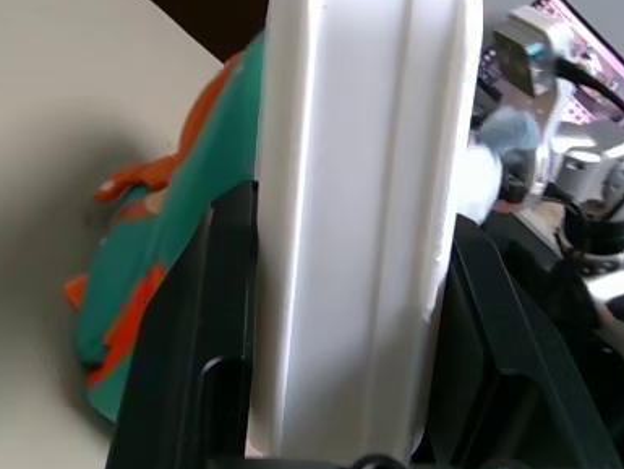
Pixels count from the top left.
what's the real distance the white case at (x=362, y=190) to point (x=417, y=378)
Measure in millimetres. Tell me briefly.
The vector from the white case at (x=362, y=190) to point (x=417, y=378) has a length of 33 mm.
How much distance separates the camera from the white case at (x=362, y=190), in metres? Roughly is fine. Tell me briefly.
The camera sees the white case at (x=362, y=190) at a depth of 0.10 m.
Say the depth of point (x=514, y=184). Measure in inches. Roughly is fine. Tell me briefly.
The range from the camera to point (x=514, y=184) is 17 in.
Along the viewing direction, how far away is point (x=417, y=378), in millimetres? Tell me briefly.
Along the camera's viewing axis, point (x=417, y=378) is 107 mm out.
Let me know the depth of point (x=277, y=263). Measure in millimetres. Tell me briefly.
Along the camera's viewing axis, point (x=277, y=263) is 100 mm out.
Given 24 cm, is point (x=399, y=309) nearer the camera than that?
Yep
